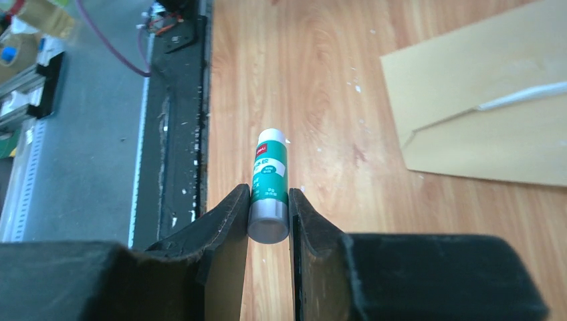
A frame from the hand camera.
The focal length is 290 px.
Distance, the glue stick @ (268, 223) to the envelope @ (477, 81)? ~25cm
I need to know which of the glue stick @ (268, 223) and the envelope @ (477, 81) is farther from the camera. the envelope
